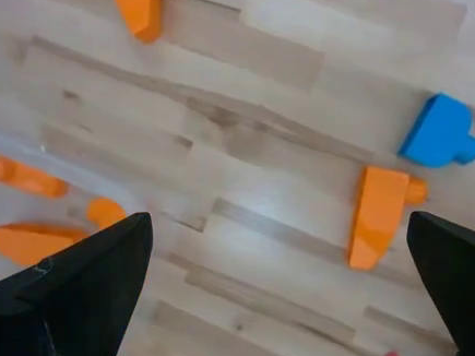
the blue block at x=439, y=144 depth from viewpoint: 32cm
the blue block at x=439, y=144 left-right relation to gripper: right
the orange block at x=389, y=189 sideways distance from gripper: 11cm to the right
the orange block at x=389, y=189 forward distance from tips along the gripper's axis: 20cm
